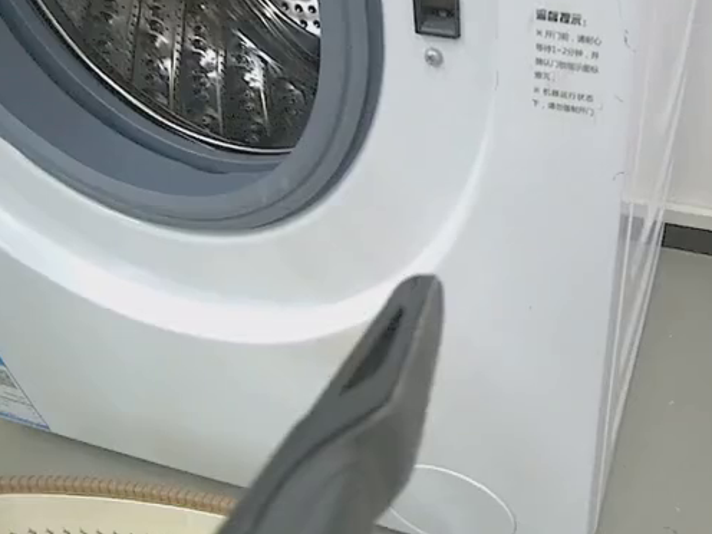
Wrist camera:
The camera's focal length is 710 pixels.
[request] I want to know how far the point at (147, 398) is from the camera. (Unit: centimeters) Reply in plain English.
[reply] The point at (147, 398) is at a depth of 66.2 cm.
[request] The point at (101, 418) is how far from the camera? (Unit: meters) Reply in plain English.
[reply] The distance between the lens and the point at (101, 418) is 0.727 m.
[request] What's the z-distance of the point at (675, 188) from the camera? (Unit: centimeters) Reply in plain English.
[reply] The point at (675, 188) lies at roughly 87.7 cm from the camera.
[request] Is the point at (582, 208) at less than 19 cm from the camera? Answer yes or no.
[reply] No
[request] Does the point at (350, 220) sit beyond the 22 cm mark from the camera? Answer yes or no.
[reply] Yes
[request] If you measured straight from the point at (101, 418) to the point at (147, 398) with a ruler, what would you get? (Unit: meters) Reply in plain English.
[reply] The 3D distance between the point at (101, 418) and the point at (147, 398) comes to 0.089 m.
